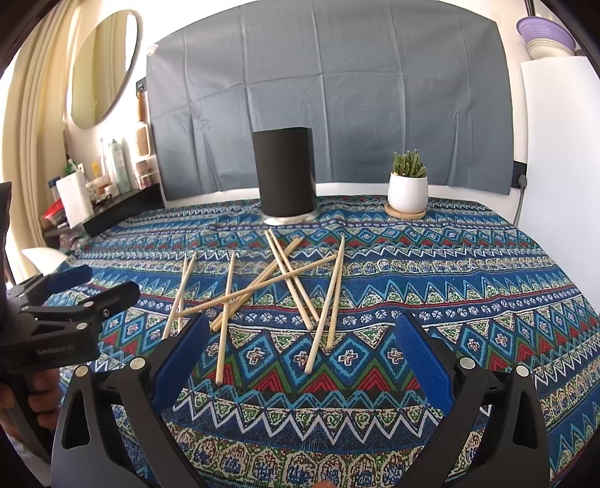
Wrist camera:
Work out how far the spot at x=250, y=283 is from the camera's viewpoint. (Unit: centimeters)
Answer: Looks like 25.4 cm.
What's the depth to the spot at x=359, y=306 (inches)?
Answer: About 8.2 in from the camera.
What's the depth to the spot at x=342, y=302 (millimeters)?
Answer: Looks like 216 mm.
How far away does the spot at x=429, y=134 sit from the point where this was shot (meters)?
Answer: The spot at x=429, y=134 sits about 0.486 m away.
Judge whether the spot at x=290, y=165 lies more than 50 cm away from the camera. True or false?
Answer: False.
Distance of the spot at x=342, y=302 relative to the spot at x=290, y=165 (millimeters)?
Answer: It's about 243 mm.
